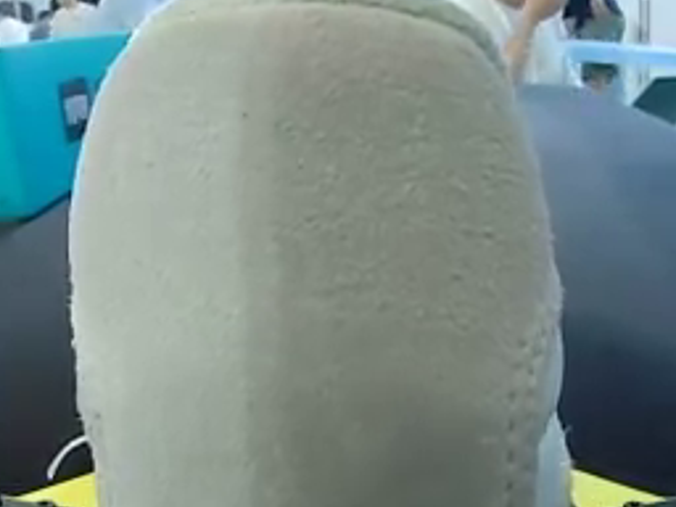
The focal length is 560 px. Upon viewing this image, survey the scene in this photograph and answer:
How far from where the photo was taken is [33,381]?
7.92 inches

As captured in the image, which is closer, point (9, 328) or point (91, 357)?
point (91, 357)

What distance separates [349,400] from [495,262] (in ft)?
0.068

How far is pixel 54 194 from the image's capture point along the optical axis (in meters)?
0.434

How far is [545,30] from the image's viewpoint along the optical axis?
1.321m

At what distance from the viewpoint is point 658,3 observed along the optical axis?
3592mm

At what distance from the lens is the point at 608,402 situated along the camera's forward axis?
0.553ft

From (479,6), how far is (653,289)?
3.970 ft

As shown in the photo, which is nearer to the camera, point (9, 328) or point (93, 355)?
point (93, 355)

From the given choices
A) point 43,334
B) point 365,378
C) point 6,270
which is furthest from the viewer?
point 6,270

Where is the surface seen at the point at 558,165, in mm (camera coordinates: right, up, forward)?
(183, 74, 435)

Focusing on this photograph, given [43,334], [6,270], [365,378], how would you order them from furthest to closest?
[6,270] > [43,334] > [365,378]

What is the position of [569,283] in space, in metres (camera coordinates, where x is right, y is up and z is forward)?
(0.109, -0.014, 0.248)

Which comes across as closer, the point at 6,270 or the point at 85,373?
the point at 85,373

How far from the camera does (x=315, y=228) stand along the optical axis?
5.5cm

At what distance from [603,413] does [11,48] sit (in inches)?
17.60

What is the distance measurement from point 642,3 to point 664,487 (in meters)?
4.869

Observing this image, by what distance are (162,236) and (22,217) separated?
1.363ft

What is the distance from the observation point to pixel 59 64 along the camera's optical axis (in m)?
0.432

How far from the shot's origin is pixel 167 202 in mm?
57

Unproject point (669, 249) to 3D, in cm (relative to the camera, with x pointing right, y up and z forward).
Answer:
(18.6, 0.2, 27.5)

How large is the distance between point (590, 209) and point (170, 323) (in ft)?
1.095

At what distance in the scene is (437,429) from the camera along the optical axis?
0.180 feet
